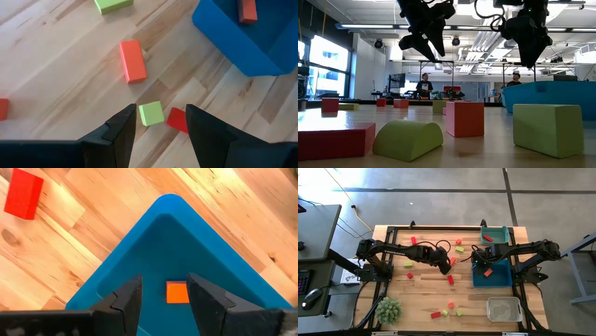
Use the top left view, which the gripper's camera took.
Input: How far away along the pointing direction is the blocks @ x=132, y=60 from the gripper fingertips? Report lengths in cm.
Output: 12.2 cm
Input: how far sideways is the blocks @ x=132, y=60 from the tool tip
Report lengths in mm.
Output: left 35 mm
